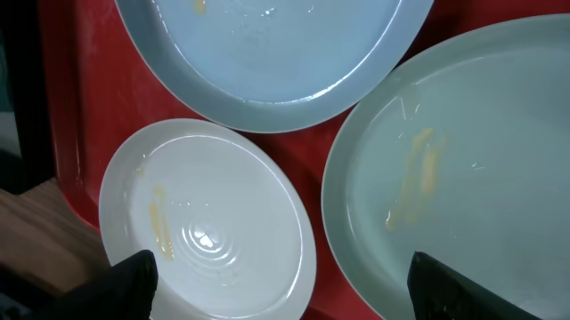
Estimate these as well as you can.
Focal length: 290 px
If the camera pans right, will the red tray seen at (109, 99) drift toward the middle of the frame?
Answer: No.
Would the red tray seen at (109, 99) have to move rightward in the picture to reach its centre?
Answer: Yes.
